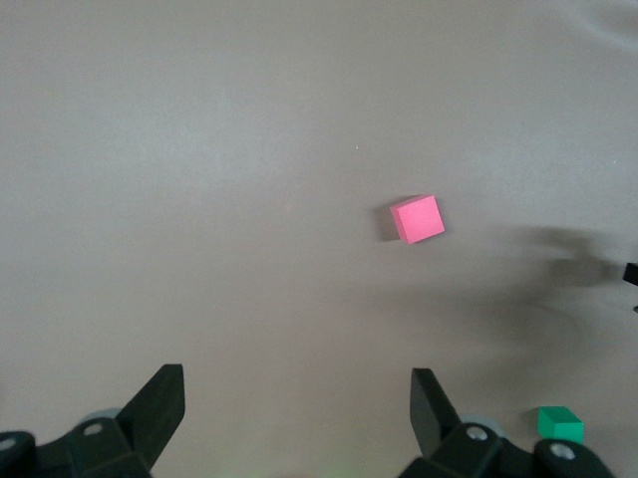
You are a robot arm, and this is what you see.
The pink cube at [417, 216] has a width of 0.07 m.
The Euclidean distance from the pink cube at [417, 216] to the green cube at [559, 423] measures 0.44 m.
